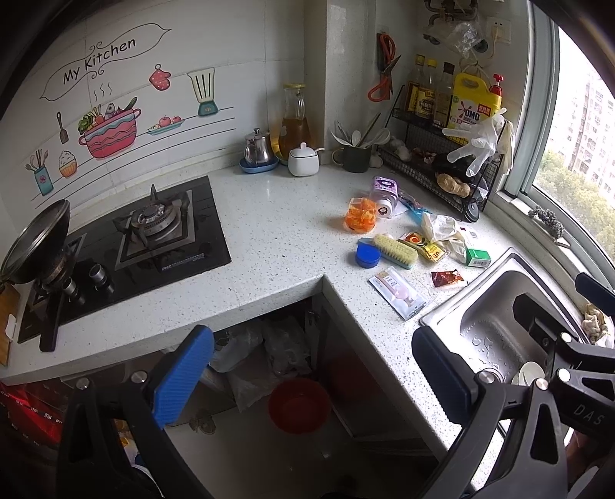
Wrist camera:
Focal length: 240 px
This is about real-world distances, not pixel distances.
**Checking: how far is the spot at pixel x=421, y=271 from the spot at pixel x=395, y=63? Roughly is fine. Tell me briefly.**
roughly 62 cm

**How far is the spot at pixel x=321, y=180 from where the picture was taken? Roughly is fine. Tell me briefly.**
Somewhere near 65 cm.

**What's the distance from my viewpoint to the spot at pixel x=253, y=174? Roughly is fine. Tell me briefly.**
It's 68 cm away.

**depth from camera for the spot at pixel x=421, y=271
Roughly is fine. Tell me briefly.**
The spot at pixel x=421, y=271 sits about 40 cm away.

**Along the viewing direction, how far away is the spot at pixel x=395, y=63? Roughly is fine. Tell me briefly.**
I'd estimate 49 cm.

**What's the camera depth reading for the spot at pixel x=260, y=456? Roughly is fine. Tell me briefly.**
It's roughly 70 cm from the lens.

